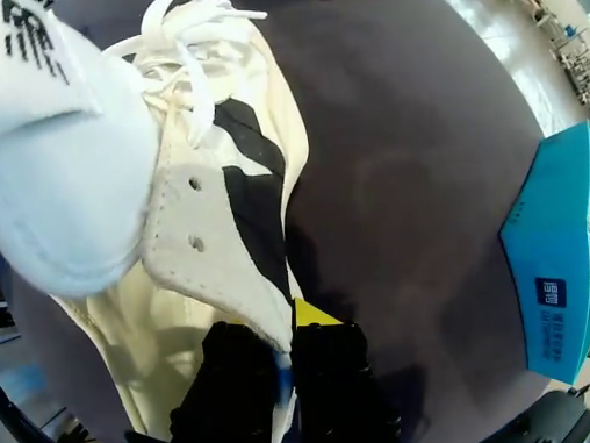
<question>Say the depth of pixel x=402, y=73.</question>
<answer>23.7 centimetres</answer>
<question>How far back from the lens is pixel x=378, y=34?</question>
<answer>23.9 centimetres</answer>
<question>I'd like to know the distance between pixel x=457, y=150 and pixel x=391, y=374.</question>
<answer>26.7 centimetres</answer>
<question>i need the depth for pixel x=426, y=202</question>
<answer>22.8 centimetres</answer>
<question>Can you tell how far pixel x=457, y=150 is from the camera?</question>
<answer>23.9 centimetres</answer>
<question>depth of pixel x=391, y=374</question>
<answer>21.2 centimetres</answer>
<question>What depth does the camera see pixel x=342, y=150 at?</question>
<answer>22.0 centimetres</answer>
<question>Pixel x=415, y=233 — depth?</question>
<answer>22.4 centimetres</answer>
